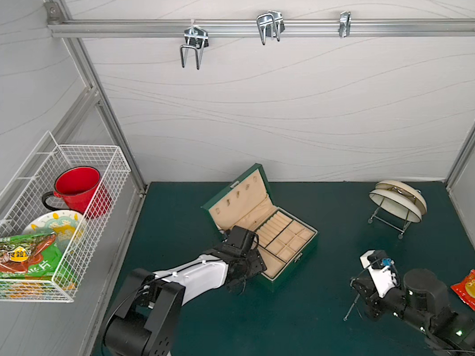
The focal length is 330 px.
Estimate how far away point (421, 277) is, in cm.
59.2
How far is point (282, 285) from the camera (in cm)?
96.7
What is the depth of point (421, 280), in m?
0.585
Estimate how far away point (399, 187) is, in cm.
97.6
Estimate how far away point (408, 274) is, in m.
0.610
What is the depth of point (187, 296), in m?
0.550
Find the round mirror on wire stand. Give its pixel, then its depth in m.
(400, 205), 0.944 m
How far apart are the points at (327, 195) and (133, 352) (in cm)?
74.9
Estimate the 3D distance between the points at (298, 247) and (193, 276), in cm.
47.5
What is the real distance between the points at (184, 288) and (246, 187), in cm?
53.5
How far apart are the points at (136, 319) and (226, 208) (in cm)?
49.9
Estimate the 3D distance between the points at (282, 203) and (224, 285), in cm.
46.5
